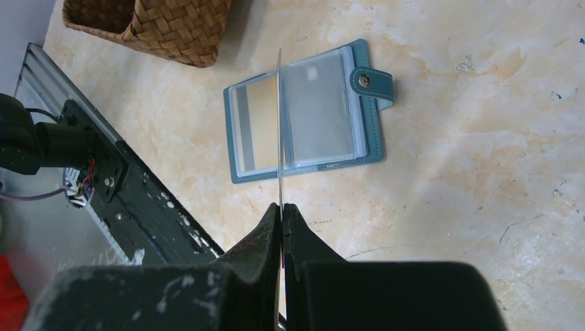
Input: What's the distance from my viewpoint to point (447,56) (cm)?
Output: 21.8 centimeters
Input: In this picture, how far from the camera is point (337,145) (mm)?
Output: 255 millimeters
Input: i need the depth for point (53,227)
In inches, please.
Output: 20.1 inches
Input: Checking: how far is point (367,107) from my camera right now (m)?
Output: 0.242 meters
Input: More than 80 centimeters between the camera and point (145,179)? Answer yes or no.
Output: No
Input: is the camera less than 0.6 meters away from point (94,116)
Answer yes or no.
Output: Yes
